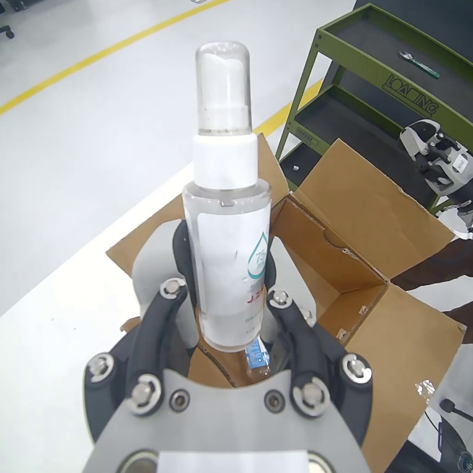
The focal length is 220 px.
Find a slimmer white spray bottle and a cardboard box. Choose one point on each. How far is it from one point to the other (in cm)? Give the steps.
Slimmer white spray bottle: at (225, 201), depth ~ 9.4 cm
Cardboard box: at (350, 230), depth ~ 38.3 cm
Difference across the image ~ 21.3 cm
Depth difference = 38.3 - 9.4 = 28.9 cm
Distance = sqrt(difference across the image**2 + depth difference**2) = sqrt(21.3**2 + 28.9**2) = 35.9 cm
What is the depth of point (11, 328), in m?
0.457
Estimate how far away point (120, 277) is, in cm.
51.1
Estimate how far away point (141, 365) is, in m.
0.067
